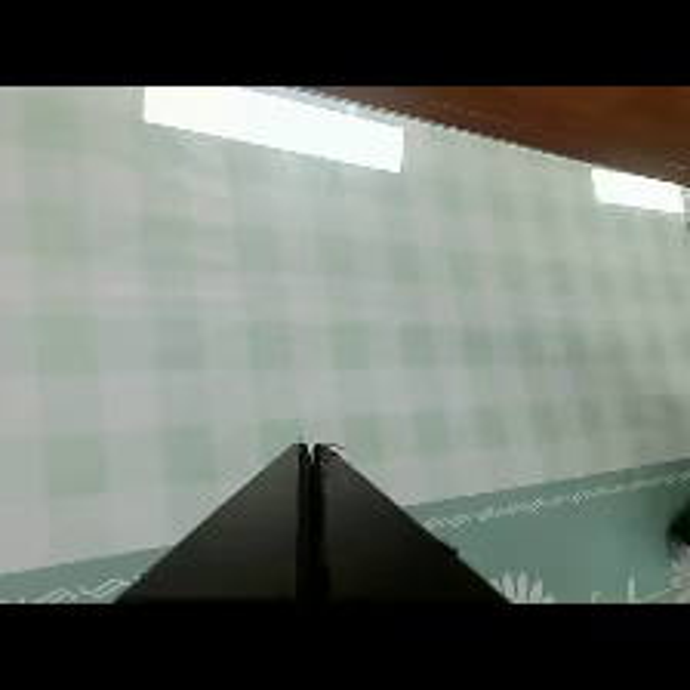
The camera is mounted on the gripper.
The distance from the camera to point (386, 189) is 687 mm.
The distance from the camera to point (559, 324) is 786 mm.
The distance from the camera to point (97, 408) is 479 mm.
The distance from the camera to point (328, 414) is 583 mm.
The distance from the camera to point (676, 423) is 866 mm.
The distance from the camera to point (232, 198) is 584 mm.
